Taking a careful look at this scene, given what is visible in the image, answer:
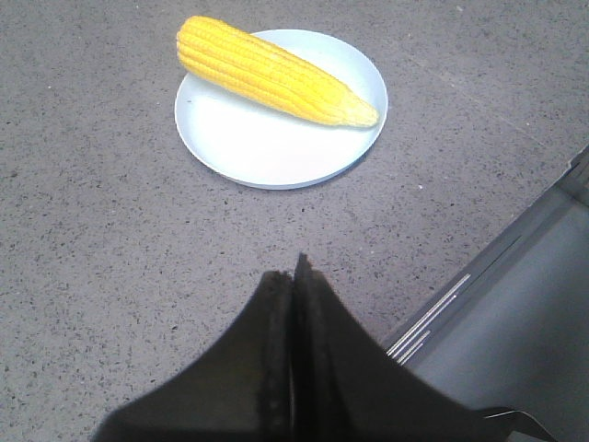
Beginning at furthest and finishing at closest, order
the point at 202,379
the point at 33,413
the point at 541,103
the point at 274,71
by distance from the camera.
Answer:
the point at 541,103
the point at 274,71
the point at 33,413
the point at 202,379

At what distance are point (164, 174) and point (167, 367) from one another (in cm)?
15.6

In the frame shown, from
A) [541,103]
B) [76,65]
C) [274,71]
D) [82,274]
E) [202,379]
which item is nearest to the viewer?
[202,379]

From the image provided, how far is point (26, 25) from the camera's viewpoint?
497 mm

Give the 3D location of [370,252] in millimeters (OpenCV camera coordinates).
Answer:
(55, 38, 329)

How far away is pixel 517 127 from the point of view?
38.8 cm

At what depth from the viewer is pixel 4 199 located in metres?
0.367

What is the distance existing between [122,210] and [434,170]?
251 millimetres

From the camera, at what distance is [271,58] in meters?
0.369

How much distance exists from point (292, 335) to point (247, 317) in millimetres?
12

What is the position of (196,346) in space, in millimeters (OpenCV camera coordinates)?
(-65, 95, 296)

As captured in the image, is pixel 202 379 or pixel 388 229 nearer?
pixel 202 379

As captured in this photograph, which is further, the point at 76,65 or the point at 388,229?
the point at 76,65

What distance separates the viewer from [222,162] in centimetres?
36.8

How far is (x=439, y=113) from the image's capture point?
1.315ft

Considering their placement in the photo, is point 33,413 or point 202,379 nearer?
point 202,379

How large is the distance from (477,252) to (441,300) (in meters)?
0.045

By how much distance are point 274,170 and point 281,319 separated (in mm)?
278

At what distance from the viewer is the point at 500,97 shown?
40.9 cm

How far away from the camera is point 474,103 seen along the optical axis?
1.332 ft

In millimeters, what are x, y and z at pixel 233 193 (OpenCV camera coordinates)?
(-50, -5, 362)

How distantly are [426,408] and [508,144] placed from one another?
0.363 m

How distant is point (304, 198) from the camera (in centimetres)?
35.7
